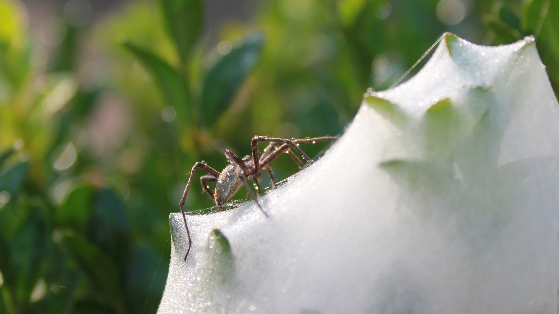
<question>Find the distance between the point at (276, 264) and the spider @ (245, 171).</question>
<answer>40 mm</answer>
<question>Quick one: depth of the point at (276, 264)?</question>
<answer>96 mm</answer>
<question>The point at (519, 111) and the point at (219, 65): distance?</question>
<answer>75 mm</answer>
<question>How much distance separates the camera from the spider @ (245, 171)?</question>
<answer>134 mm</answer>
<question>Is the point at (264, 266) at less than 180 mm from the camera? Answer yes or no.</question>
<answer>Yes</answer>
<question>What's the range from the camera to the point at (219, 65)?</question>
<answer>150 mm</answer>
